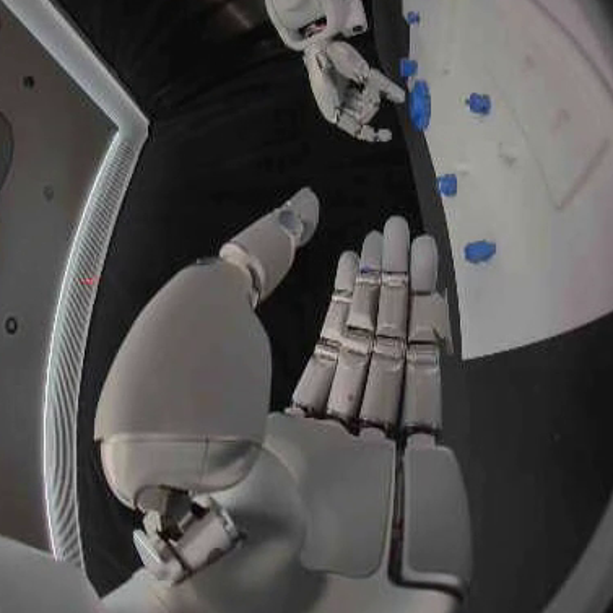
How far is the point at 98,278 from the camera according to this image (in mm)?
1038

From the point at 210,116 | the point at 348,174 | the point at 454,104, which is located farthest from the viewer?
the point at 210,116

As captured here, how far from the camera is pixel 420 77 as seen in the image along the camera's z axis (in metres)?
0.25

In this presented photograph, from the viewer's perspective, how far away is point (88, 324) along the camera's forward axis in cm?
96.5

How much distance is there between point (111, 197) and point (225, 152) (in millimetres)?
974

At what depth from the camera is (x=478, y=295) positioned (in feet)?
0.63

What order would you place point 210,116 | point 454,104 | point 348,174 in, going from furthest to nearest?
1. point 210,116
2. point 348,174
3. point 454,104

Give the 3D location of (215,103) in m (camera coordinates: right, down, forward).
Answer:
(-0.561, -1.050, 1.103)

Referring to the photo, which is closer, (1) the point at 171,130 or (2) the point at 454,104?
(2) the point at 454,104

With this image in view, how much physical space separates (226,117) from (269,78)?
1.063 feet

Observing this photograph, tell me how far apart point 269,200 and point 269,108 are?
50.7cm

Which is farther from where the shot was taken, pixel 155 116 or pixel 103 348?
pixel 155 116

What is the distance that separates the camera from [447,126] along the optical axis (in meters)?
0.21

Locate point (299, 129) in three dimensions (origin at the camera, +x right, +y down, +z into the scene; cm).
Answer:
(-1.5, -64.7, 88.6)

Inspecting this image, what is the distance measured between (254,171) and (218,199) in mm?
195

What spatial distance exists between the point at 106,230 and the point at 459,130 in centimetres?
179.2

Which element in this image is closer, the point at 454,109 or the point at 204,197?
the point at 454,109

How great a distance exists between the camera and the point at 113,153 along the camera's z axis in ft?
3.49

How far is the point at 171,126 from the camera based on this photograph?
119.4 cm

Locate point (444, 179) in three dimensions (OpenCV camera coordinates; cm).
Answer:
(18.2, -12.6, 23.9)

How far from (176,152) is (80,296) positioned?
97.5cm

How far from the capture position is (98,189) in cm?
99.6

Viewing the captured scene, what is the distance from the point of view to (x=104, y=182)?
40.81 inches
